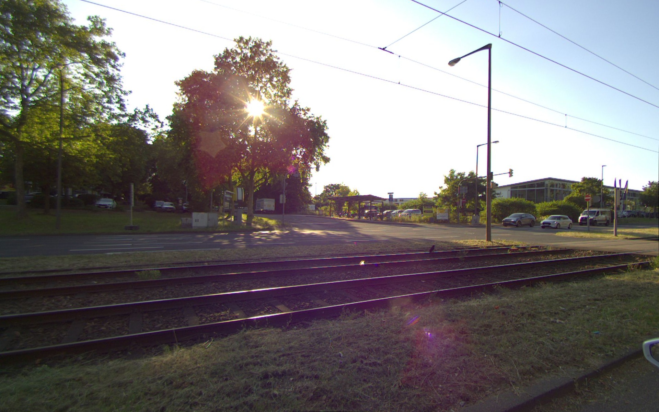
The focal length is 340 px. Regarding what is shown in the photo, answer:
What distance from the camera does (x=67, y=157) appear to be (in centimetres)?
3165

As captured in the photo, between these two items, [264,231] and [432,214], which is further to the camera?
[432,214]

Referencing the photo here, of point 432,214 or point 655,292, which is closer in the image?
point 655,292

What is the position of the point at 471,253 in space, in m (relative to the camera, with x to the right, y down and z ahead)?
(4.84, 1.50, 11.76)

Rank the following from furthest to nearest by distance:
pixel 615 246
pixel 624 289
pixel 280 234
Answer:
pixel 280 234, pixel 615 246, pixel 624 289

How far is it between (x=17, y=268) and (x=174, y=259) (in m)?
3.20

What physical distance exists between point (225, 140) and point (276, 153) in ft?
19.6

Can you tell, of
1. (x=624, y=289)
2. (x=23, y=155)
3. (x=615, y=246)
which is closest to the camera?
(x=624, y=289)

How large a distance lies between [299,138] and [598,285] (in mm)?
34972

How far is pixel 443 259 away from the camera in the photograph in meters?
11.0

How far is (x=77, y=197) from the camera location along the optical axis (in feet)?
136

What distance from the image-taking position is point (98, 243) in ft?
46.9

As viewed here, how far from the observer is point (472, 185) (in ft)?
147

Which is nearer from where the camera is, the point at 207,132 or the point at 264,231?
the point at 264,231

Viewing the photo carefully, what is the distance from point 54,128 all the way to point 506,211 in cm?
5244

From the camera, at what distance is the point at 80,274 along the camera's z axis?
7.51 meters

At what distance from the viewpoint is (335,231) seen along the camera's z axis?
24580 millimetres

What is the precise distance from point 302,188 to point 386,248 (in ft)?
223

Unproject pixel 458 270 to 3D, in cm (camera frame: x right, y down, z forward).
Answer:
(323, 153, 867)

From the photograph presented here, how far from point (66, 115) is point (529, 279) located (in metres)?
27.9

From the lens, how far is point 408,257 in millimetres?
11610

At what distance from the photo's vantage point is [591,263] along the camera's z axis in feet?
34.8

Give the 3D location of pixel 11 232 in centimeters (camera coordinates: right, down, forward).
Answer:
(-1901, 135, 2005)
